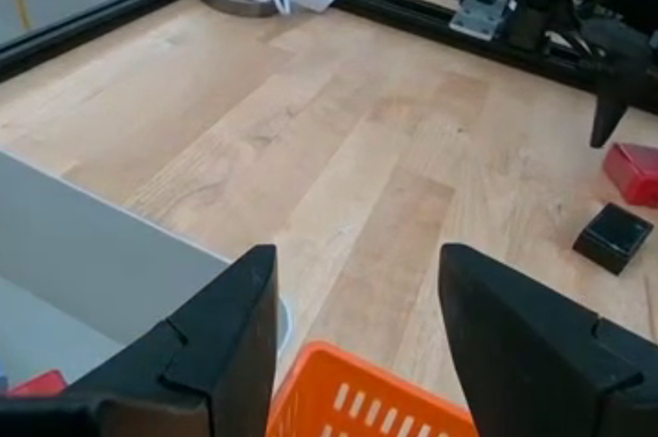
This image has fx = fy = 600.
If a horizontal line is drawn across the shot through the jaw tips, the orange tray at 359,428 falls below it.
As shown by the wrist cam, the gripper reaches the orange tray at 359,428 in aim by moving down.
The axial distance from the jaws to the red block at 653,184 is 0.338 m.
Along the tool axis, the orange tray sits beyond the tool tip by 0.095 m.
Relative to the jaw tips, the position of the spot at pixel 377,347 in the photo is lower.
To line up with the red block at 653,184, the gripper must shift right.
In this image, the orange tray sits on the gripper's right.
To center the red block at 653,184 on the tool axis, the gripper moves 0.267 m right and 0.122 m down.
